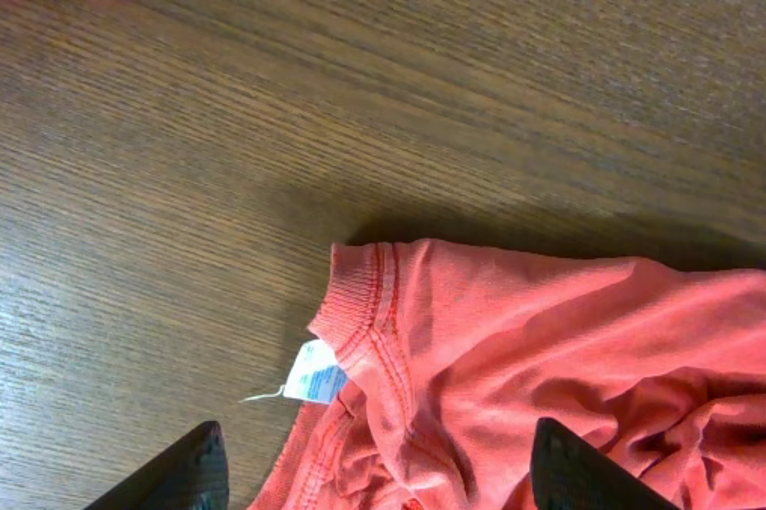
How far left/right must the TCP travel to sit in line with the white label (cm)? 3 to the left
Distance, please: fingertips to the fabric seen at column 694, row 368. [cm] 16
Along the line the hand is pointing, how far ahead of the fingertips does the white label lie (cm)? 9
